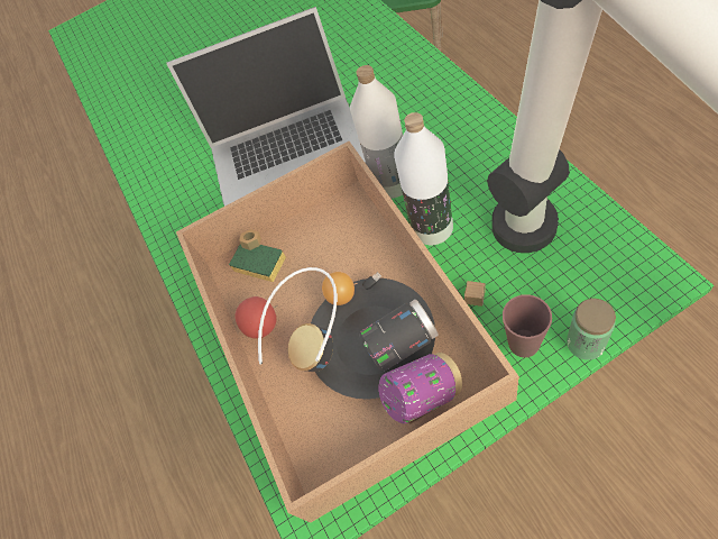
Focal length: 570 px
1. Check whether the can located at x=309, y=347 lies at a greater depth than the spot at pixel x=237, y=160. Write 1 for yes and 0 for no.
0
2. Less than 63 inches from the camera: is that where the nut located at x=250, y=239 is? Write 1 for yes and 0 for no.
1
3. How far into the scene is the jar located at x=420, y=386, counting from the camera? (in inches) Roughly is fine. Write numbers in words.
thirty-five inches
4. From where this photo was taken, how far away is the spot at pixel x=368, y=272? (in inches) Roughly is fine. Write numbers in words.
forty-five inches
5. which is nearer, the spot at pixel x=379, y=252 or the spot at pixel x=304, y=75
the spot at pixel x=379, y=252
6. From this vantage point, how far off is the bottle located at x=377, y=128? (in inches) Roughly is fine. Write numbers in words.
forty-two inches
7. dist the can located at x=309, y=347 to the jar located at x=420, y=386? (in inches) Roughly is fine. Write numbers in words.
nine inches
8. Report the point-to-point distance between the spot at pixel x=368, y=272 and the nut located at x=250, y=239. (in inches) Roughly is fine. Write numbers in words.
ten inches
